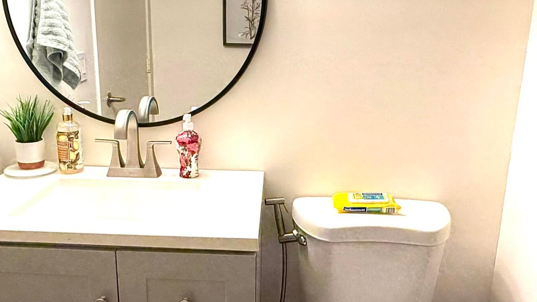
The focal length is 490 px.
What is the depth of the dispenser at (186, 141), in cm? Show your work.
Opposite edges: (184, 114), (194, 177)
Actual span ≈ 19.0 cm
Span in pixels = √((194 - 184)² + (177 - 114)²) = 64 px
Depth = focal length · actual span / span in pixels = 490 · 19.0 / 64 = 145.5 cm
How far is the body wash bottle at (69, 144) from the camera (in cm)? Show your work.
Opposite edges: (66, 107), (72, 174)
Actual span ≈ 20.2 cm
Span in pixels = √((72 - 66)² + (174 - 107)²) = 67 px
Depth = focal length · actual span / span in pixels = 490 · 20.2 / 67 = 147.7 cm
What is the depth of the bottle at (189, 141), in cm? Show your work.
Opposite edges: (187, 112), (187, 178)
Actual span ≈ 19.3 cm
Span in pixels = 178 - 112 = 66 px
Depth = focal length · actual span / span in pixels = 490 · 19.3 / 66 = 143.3 cm
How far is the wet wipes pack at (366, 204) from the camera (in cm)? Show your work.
Opposite edges: (333, 202), (398, 204)
Actual span ≈ 19.1 cm
Span in pixels = √((398 - 333)² + (204 - 202)²) = 65 px
Depth = focal length · actual span / span in pixels = 490 · 19.1 / 65 = 144.0 cm
